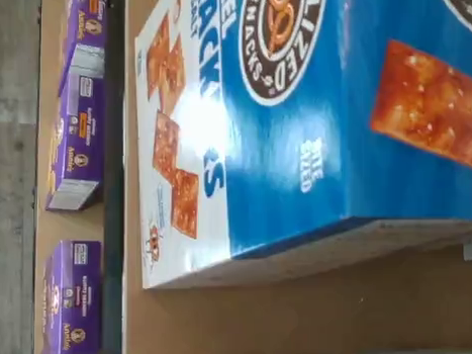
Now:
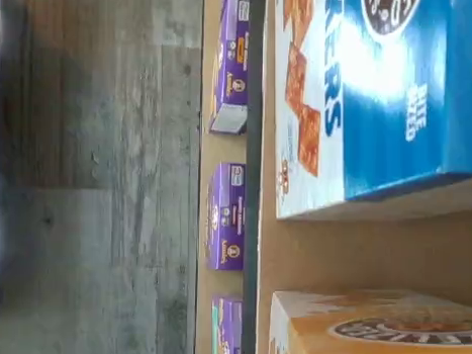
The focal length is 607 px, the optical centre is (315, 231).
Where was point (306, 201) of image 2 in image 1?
[183, 265]
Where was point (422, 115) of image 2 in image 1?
[318, 168]
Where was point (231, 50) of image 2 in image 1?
[73, 124]
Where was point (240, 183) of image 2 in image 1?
[84, 262]
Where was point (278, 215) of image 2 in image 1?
[145, 285]
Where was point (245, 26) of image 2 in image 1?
[87, 102]
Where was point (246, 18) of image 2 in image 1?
[88, 94]
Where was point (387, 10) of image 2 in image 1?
[271, 76]
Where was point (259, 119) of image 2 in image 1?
[119, 188]
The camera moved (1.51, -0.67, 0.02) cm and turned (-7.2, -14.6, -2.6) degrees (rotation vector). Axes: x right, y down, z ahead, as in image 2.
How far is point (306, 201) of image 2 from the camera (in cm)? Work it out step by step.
In image 1: (183, 265)
Lens distortion: small
With the camera's turn undone = (183, 265) rotated by (7.2, 14.6, 2.6) degrees = (340, 186)
Disparity in x = 340 - 306 = 34 px
Pixels from centre = 340 - 315 = 25 px
Depth = (focal length * move right - pixels from centre * move ahead) / disparity = (607 * 1.51 - 25 * 0.02) / 34 = (916.57 - 0.5) / 34 = 916.07 / 34 = 26.9 cm
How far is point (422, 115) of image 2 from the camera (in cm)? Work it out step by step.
In image 1: (318, 168)
Lens distortion: small
With the camera's turn undone = (318, 168) rotated by (7.2, 14.6, 2.6) degrees = (483, 89)
Disparity in x = 483 - 422 = 61 px
Pixels from centre = 483 - 315 = 168 px
Depth = (focal length * move right - pixels from centre * move ahead) / disparity = (607 * 1.51 - 168 * 0.02) / 61 = (916.57 - 3.36) / 61 = 913.21 / 61 = 15.0 cm
